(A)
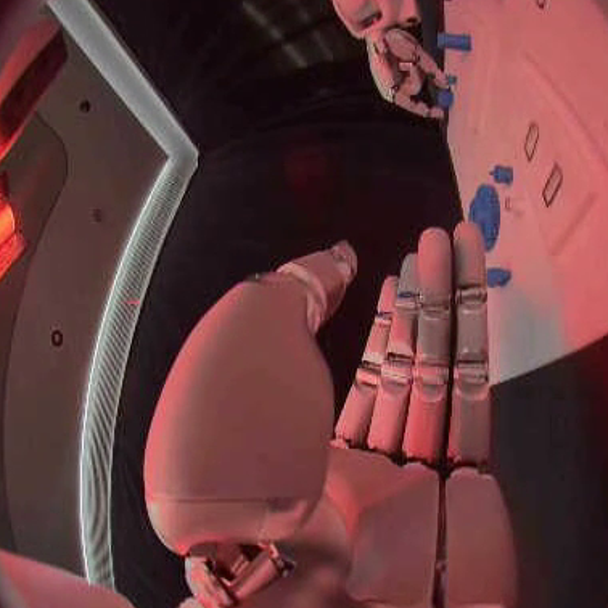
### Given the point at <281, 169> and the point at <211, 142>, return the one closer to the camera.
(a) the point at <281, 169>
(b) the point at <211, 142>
(a)

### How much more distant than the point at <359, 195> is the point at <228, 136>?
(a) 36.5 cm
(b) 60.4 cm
(b)

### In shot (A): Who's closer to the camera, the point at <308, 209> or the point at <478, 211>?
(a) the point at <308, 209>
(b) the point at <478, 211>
(b)

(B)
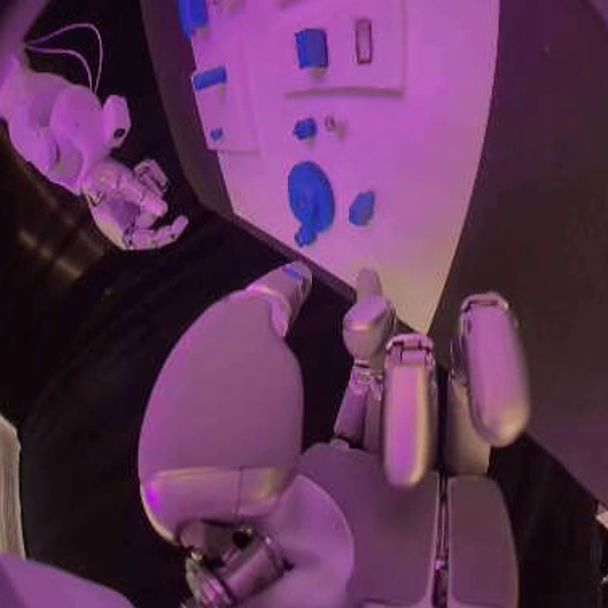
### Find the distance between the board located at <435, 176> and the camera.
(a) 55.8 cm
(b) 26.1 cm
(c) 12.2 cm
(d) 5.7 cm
(c)

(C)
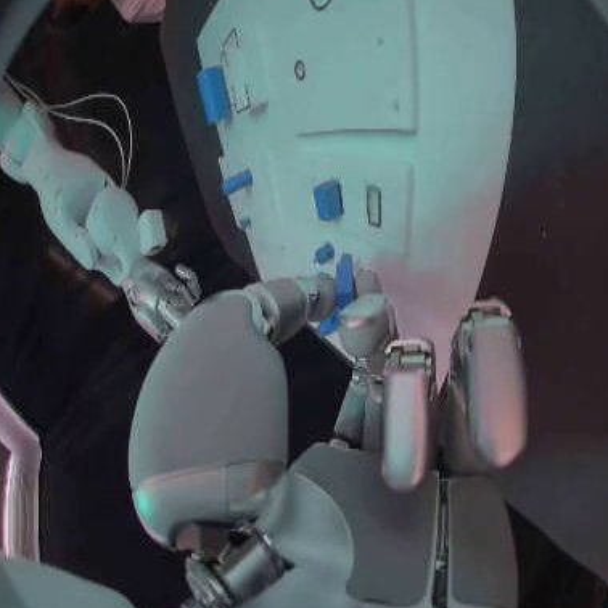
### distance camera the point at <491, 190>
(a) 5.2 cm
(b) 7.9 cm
(b)

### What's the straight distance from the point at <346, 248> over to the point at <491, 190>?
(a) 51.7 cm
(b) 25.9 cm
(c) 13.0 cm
(c)

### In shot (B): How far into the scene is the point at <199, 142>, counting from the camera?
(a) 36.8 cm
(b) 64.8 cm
(a)

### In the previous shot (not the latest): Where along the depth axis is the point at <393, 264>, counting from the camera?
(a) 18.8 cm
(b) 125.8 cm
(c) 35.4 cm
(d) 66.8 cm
(a)

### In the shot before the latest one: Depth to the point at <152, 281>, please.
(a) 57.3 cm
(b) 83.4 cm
(b)

